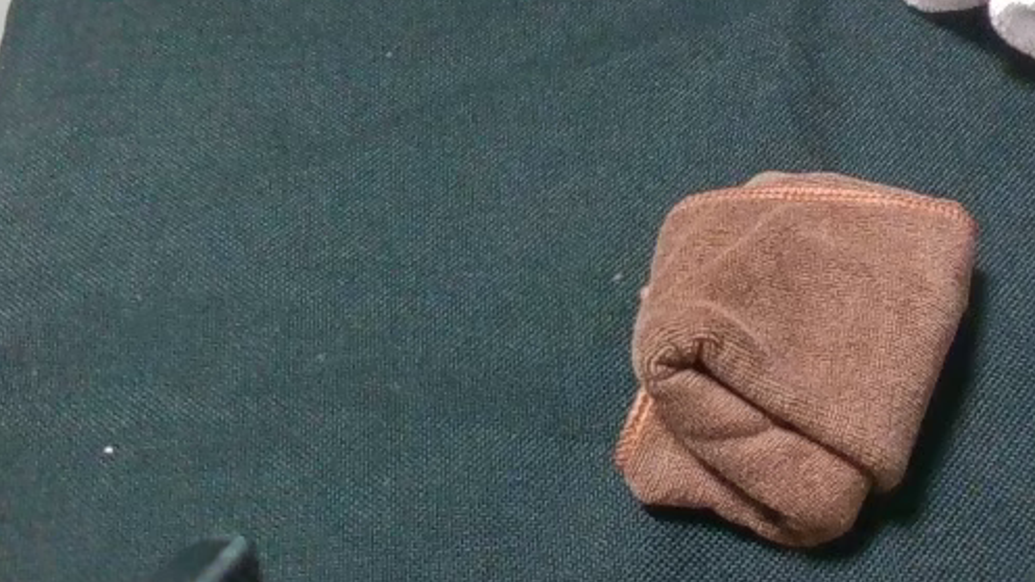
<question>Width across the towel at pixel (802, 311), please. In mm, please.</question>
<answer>87 mm</answer>
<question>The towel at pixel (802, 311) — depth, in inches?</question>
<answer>14.5 in</answer>
